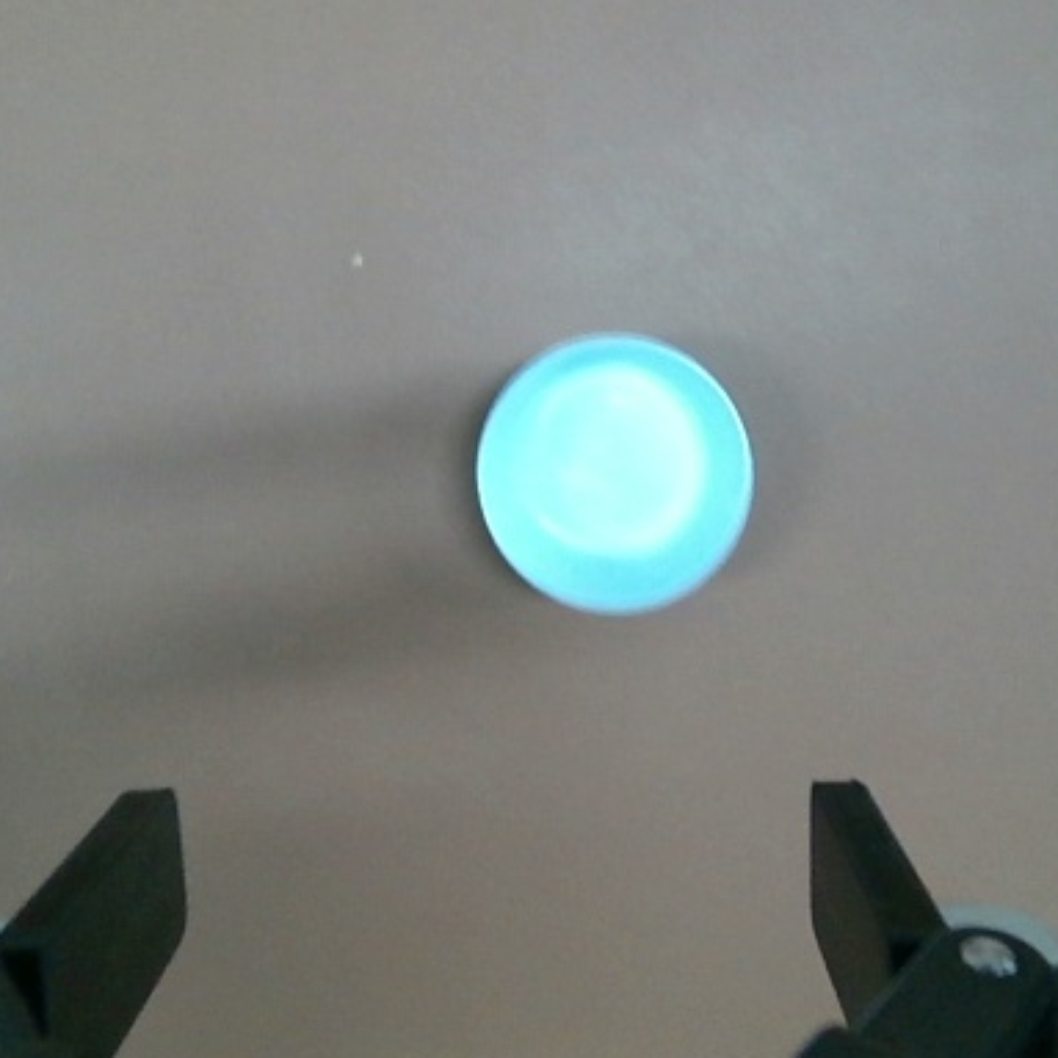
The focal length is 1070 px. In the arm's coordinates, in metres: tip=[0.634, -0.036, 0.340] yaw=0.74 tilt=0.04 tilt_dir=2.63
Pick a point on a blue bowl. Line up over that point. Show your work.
Blue bowl: pixel (617, 476)
Going straight down, the gripper lands at: (548, 487)
Error right in the picture ≈ 0.033 m
Error up in the picture ≈ 0.005 m
Picture right, in the arm's axes = (cos(yaw), sin(yaw)) = (cos(0.74), sin(0.74)) = (0.738, 0.674)
Picture up, in the arm's axes = (-sin(yaw), cos(yaw)) = (-0.674, 0.738)
Move = error right · picture right + error up · picture up = 0.033 · (0.738, 0.674) + 0.005 · (-0.674, 0.738) = (0.021, 0.026) m
Goal = tip + move = (0.634, -0.036) + (0.021, 0.026) = (0.655, -0.010) m
Length of the move = √(0.021² + 0.026²) = 0.033 m
Lined up already (within 0.02 m)? 0.033 ≥ 0.02, so no
